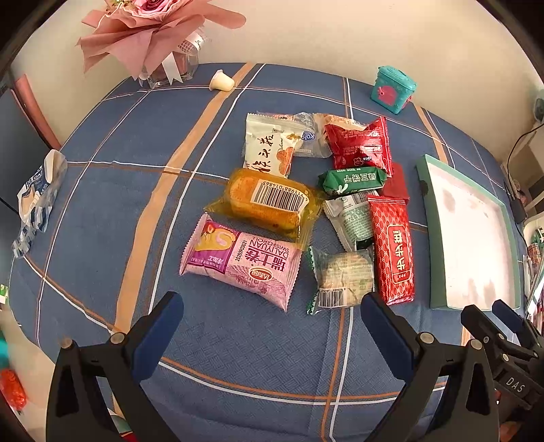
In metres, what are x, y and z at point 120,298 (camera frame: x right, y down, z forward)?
(-0.163, 0.070, 0.175)

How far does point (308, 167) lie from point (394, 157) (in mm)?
149

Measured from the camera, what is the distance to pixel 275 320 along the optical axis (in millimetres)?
180

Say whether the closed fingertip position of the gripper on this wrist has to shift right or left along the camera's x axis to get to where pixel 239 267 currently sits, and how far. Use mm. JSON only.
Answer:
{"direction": "left", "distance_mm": 25}

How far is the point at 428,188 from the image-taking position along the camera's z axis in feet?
0.750

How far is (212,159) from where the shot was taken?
248mm

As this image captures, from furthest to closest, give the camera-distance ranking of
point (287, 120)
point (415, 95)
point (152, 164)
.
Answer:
point (415, 95) → point (152, 164) → point (287, 120)

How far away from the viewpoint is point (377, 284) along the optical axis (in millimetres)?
182

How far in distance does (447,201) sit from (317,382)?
0.320m

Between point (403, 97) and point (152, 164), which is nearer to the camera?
point (152, 164)

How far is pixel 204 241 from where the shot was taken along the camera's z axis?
17.3 centimetres

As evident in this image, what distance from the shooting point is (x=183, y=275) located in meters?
0.191

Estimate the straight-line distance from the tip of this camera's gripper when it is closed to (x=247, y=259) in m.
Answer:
0.046

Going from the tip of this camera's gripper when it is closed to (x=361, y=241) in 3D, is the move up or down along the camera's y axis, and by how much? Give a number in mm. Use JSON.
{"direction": "up", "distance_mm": 27}

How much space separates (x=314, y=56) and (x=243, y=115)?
0.304 metres

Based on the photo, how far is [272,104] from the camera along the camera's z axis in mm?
299

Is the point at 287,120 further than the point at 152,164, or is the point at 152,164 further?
the point at 152,164

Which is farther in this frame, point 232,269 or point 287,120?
point 287,120

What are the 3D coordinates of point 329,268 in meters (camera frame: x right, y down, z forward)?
(0.052, 0.031, 0.177)

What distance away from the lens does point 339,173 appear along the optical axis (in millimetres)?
199

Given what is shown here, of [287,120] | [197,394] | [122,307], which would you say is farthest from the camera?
[287,120]

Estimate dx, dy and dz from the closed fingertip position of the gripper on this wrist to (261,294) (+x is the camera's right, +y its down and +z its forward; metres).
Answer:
(-0.007, 0.015, 0.035)

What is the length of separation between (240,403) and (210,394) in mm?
29

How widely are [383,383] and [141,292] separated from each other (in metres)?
0.270

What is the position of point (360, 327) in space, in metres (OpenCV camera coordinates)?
(0.088, 0.093, 0.179)

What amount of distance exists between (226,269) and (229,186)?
0.076 m

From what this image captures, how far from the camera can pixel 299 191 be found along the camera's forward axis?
0.182 meters
